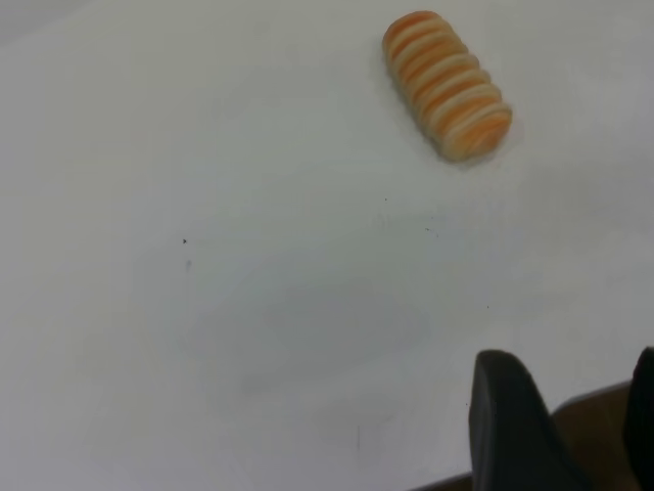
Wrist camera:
How wide does the bread measure? Use cm.
From the image, the width of the bread is estimated at 6.5 centimeters.

